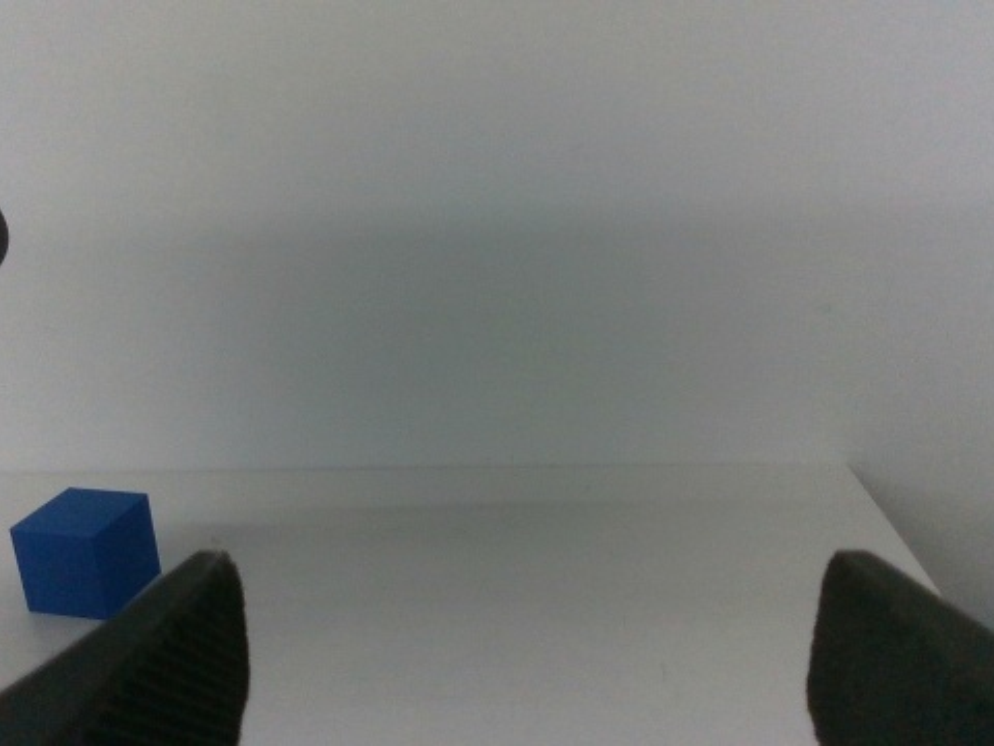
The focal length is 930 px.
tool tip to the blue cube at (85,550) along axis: 320 mm
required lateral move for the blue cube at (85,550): left
